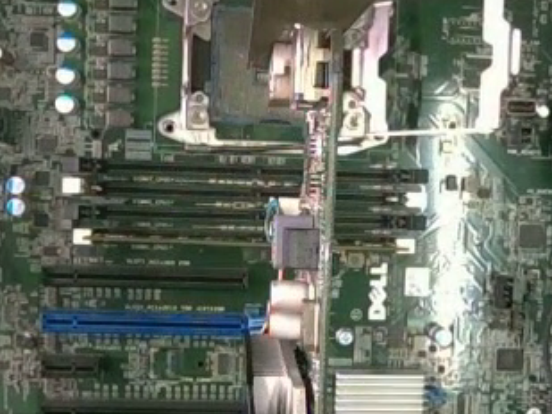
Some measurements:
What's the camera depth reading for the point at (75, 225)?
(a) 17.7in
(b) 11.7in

b

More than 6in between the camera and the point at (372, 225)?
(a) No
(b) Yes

b

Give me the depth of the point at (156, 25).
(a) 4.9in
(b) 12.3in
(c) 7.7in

b

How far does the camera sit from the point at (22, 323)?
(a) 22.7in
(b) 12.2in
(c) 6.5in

b

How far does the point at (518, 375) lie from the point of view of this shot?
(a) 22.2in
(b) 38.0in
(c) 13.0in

c

